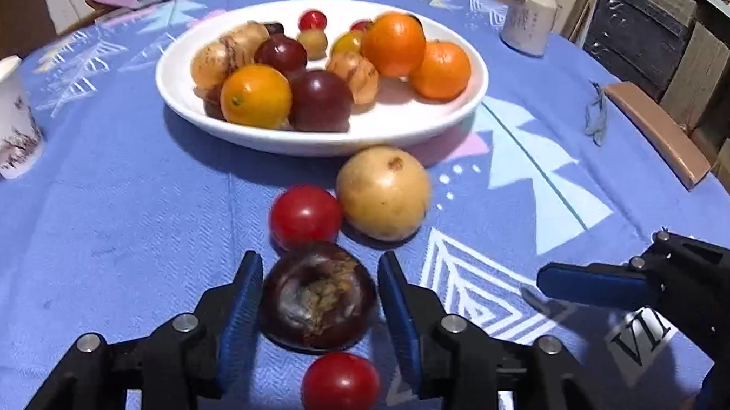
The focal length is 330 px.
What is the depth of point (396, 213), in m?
0.14
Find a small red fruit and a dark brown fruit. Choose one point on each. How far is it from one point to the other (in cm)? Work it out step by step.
Small red fruit: at (341, 385), depth ≈ 9.0 cm
Dark brown fruit: at (317, 304), depth ≈ 10.4 cm
Offset across the image ≈ 2.5 cm
Depth offset = 10.4 - 9.0 = 1.4 cm
Distance = √(offset across the image² + depth offset²) = √(2.5² + 1.4²) = 2.9 cm
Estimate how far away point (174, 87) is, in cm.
21.5
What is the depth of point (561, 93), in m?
0.28
